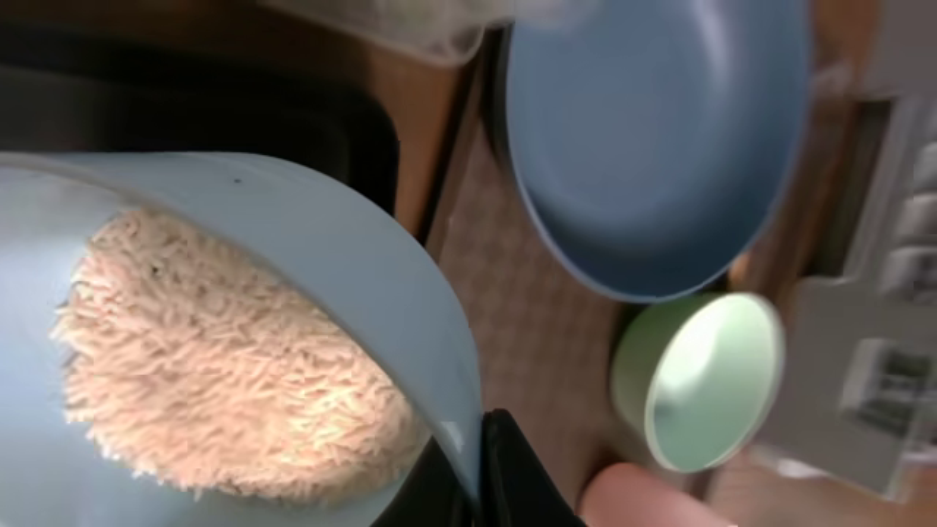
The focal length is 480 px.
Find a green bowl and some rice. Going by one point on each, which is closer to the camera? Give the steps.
Green bowl: pixel (697, 359), depth ≈ 34.9 cm
Rice: pixel (229, 394), depth ≈ 11.9 cm
Compare the depths: 11.9 < 34.9
Closer: rice
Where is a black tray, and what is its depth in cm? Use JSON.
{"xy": [98, 94], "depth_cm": 17.0}
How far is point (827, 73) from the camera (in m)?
0.354
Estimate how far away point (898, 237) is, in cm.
35.2
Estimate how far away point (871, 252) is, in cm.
36.3
